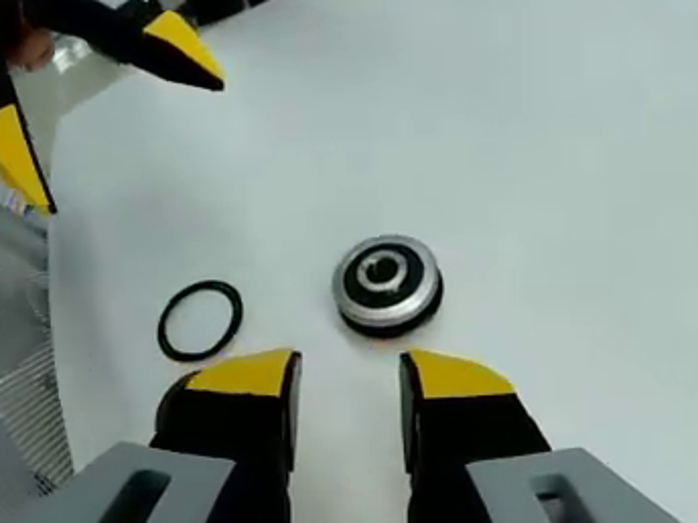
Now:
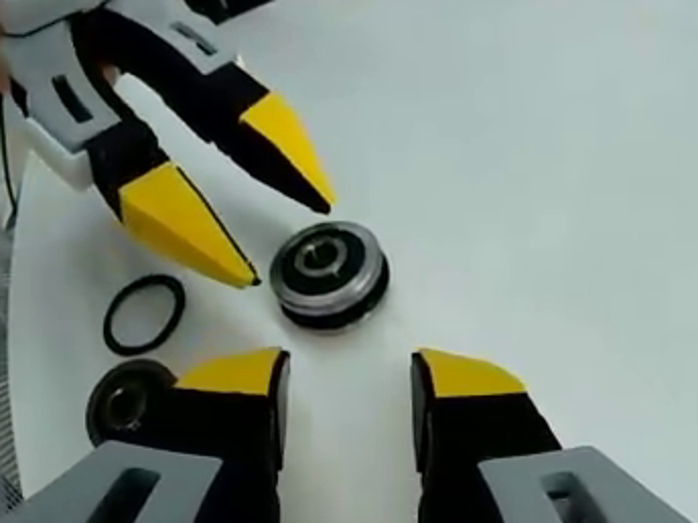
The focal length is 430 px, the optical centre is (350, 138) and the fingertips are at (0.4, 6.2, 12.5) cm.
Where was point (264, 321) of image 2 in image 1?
[329, 330]
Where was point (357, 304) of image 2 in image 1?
[416, 316]
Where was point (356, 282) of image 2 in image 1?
[415, 297]
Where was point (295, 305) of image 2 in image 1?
[356, 316]
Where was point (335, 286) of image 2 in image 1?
[396, 300]
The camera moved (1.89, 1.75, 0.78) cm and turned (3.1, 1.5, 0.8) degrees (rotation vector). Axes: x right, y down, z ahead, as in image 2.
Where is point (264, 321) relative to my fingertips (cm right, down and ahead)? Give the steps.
In image 1: (329, 330)
Lens distortion: too large to triangulate
Estimated depth ≈ 15.3 cm
Right of the camera ≈ -3.3 cm
Down from the camera ≈ 7.0 cm
From the fingertips = (right, down, depth) - fingertips = (-3.3, 7.0, 15.3) - (0.4, 6.2, 12.5) = (-3.7, 0.8, 2.8) cm
Would closing now pinch that exact spot? no
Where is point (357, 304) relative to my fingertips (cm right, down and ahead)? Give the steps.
In image 1: (416, 316)
Lens distortion: too large to triangulate
Estimated depth ≈ 13.5 cm
Right of the camera ≈ 0.2 cm
Down from the camera ≈ 5.5 cm
From the fingertips = (right, down, depth) - fingertips = (0.2, 5.5, 13.5) - (0.4, 6.2, 12.5) = (-0.2, -0.7, 1.0) cm
Would closing now pinch that exact spot? maybe
